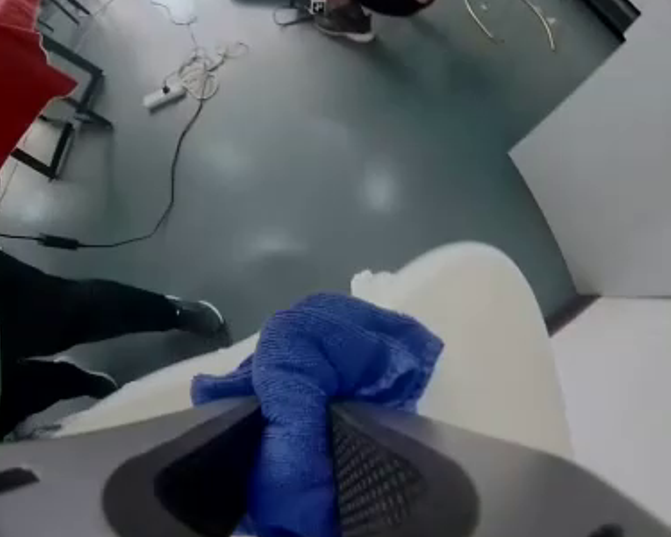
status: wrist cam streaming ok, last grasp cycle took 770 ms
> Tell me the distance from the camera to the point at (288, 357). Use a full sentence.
The z-distance from the camera to the point at (288, 357) is 10.1 centimetres.
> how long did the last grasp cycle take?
770 ms
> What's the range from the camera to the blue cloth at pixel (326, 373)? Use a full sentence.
The blue cloth at pixel (326, 373) appears at a camera distance of 10.2 centimetres.
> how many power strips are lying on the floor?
There is one power strip on the floor.
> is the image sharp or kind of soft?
It's fairly soft, with fine detail smeared across the frame.
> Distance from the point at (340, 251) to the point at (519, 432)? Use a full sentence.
The point at (519, 432) and the point at (340, 251) sit about 83.1 centimetres from each other.
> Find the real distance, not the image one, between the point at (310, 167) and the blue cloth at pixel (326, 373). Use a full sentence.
The distance separating the point at (310, 167) and the blue cloth at pixel (326, 373) is roughly 94.5 centimetres.
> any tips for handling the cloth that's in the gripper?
Keep a firm grip on the bunched part and move slowly so the loose end doesn't snag.
